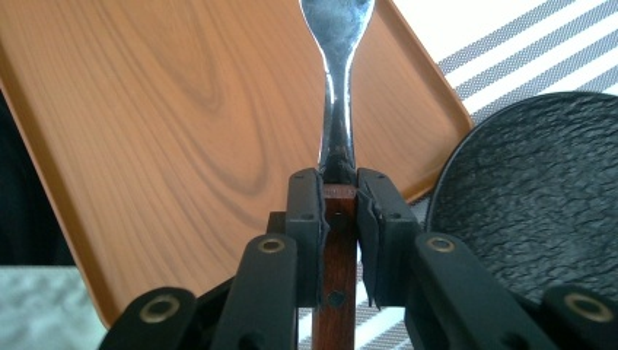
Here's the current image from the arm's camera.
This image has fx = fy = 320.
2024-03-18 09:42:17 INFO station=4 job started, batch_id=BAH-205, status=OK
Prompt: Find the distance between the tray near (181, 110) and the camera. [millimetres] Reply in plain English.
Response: The tray near (181, 110) is at a depth of 225 mm.

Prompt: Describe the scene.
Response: A black gripper holds a metal utensil by its dark reddish-brown wooden handle. Behind it are a wood-grain tray and a textured black plate or dish, with a white and grey striped cloth beneath.

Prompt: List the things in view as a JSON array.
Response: ["gripper", "metal utensil with wooden handle", "wood-grain tray", "textured black plate or dish", "striped cloth"]

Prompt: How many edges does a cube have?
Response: 12 edges

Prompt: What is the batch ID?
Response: BAH-205

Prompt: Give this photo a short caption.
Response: Gripper holding a utensil over a tray

